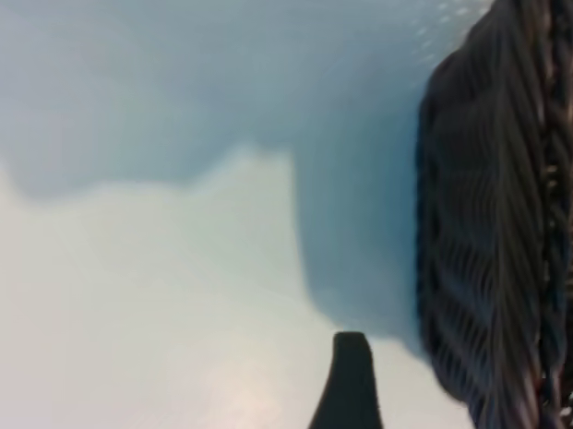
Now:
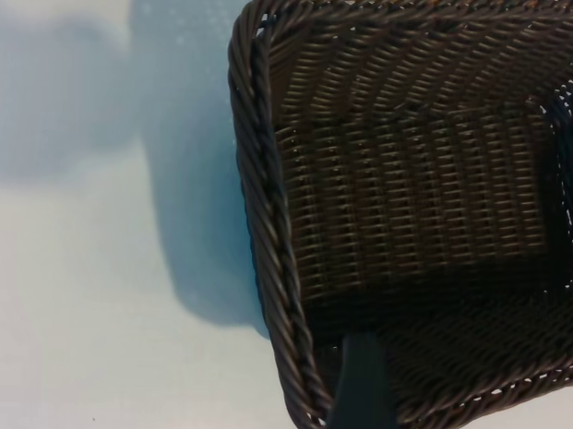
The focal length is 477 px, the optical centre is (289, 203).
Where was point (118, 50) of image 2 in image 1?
out of view
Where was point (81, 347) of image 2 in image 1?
out of view
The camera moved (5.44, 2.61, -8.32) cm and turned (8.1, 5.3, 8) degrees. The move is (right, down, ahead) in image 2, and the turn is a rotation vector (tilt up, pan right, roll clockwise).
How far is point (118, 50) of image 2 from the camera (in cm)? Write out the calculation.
Match in image 1: out of view, so can't triangulate
Depth ≈ 19.8 cm
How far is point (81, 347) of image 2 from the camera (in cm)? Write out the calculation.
Match in image 1: out of view, so can't triangulate
Depth ≈ 18.9 cm
